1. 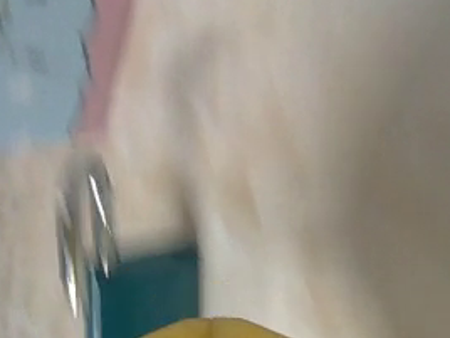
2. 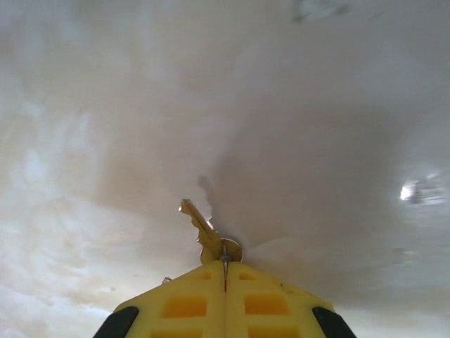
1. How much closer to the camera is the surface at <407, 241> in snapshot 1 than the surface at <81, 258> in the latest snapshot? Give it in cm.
2.5cm
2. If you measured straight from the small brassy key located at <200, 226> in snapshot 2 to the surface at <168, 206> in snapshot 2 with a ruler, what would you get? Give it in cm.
1.3cm
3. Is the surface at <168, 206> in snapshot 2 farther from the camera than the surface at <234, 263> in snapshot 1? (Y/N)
N
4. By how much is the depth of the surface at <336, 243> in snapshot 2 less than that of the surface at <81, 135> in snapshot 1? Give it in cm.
10.0cm
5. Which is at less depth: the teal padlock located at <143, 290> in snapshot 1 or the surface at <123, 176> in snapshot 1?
the teal padlock located at <143, 290> in snapshot 1
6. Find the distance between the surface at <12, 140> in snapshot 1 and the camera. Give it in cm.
17.1cm
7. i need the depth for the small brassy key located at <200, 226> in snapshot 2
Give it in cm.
9.3cm
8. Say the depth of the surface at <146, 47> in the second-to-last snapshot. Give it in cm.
15.3cm
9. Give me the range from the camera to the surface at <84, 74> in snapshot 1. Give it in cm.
16.6cm
